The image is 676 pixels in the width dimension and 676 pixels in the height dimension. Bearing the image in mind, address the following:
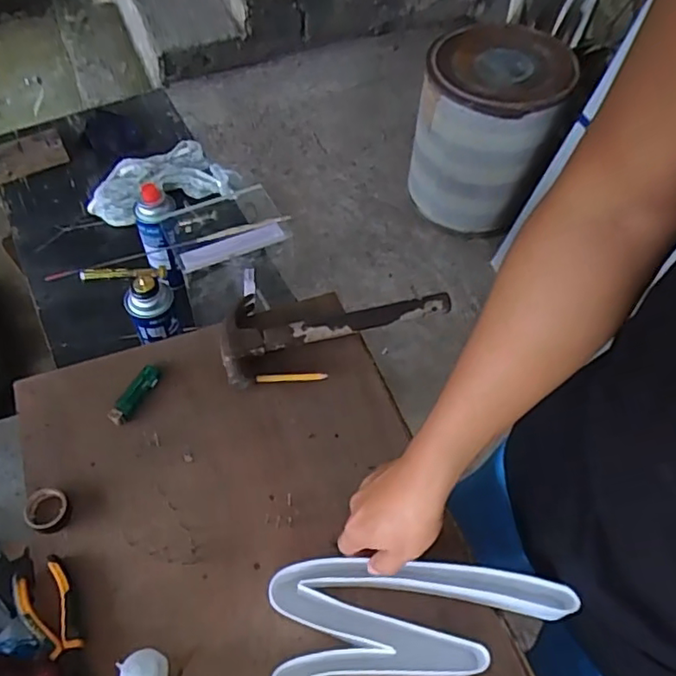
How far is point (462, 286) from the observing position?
177.5 centimetres

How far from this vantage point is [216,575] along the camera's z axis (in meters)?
0.57

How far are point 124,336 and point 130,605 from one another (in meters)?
0.50

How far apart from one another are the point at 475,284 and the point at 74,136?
113.7cm

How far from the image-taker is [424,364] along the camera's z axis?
171.9cm

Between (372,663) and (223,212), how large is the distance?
80.5 centimetres

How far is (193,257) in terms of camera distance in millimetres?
783

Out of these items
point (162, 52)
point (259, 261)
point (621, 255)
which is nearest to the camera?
point (621, 255)

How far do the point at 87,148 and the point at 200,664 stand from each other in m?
1.05

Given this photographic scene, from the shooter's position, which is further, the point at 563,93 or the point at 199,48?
the point at 199,48

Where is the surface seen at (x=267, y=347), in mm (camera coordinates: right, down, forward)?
(-86, 13, 706)

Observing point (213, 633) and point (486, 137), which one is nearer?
point (213, 633)

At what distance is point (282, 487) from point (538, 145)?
135.6 cm

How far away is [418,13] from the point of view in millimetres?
2530

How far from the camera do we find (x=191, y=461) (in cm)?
64.0

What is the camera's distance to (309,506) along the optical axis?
0.62 metres

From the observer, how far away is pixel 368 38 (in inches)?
98.68

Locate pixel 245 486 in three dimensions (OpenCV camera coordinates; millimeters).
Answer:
(-102, 162, 629)

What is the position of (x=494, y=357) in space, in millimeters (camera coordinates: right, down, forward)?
(112, 15, 437)

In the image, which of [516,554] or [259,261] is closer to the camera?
[516,554]

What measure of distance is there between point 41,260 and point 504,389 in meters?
0.90

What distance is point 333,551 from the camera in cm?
59.8

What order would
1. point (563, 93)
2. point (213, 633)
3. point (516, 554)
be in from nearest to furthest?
point (213, 633)
point (516, 554)
point (563, 93)
